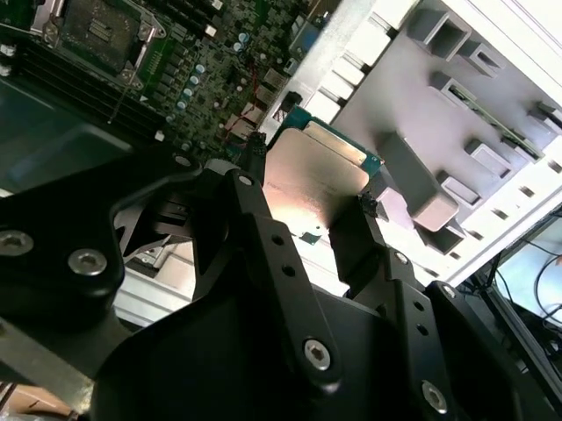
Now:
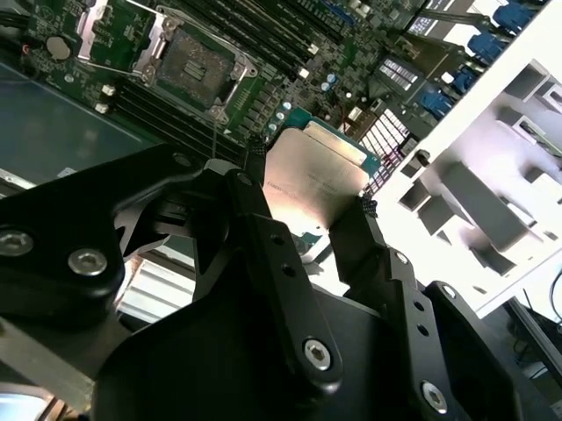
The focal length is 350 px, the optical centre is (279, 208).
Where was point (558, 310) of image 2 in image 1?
[543, 304]
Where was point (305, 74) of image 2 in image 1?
[212, 33]
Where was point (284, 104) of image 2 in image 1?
[197, 67]
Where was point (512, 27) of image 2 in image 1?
out of view
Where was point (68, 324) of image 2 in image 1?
on the gripper
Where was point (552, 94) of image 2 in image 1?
[480, 55]
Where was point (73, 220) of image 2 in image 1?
on the gripper
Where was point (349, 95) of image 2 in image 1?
[263, 56]
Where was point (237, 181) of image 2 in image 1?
on the gripper
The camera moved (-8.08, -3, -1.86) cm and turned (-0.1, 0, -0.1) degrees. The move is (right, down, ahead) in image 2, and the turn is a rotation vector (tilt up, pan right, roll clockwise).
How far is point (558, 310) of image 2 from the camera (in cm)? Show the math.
In image 1: (543, 304)
Lens distortion: small
Corrected for the turn = (543, 304) rotated by (0.1, 0, 0.1) degrees = (543, 304)
Disparity in x = 543 - 558 = -15 px
Pixels from centre = 543 - 279 = 264 px
Depth = (focal length × move right - pixels from centre × move ahead) / disparity = (350 × (-8.08) - 264 × (-1.86)) / (-15) = (-2828 - (-491.04)) / (-15) = -2336.96 / (-15) = 155.8 cm
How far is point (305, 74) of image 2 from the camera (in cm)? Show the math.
In image 1: (212, 33)
Lens distortion: small
Corrected for the turn = (212, 33) rotated by (0.1, 0, 0.1) degrees = (212, 32)
Disparity in x = 212 - 305 = -93 px
Pixels from centre = 212 - 279 = -67 px
Depth = (focal length × move right - pixels from centre × move ahead) / disparity = (350 × (-8.08) - (-67) × (-1.86)) / (-93) = (-2828 - 124.62) / (-93) = -2952.62 / (-93) = 31.7 cm
